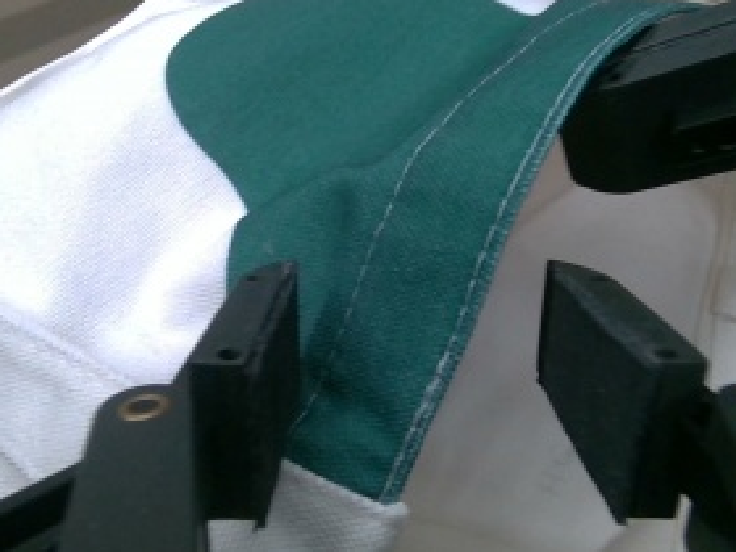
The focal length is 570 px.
From where the camera sits, does point 537,95 lie nearer than point 203,387? (yes/no)
=> no
Taking depth into account, what's the distance between point 411,408 and point 203,387?
=> 3.8 centimetres
Determine whether point 605,219 or point 456,519 is closer to the camera.
=> point 456,519
Compute the depth of point 411,408 in camera coordinates.
=> 9.4 centimetres
Can you estimate how far point 537,95 is from point 456,519?
=> 16.4 centimetres
Can you estimate how far point 35,534 is from point 403,466?
=> 4.4 centimetres
Give the depth of point 35,534 relative to the camera.
=> 6.1 centimetres
Guess how far point 403,466 is from the lens.
=> 7.9 centimetres
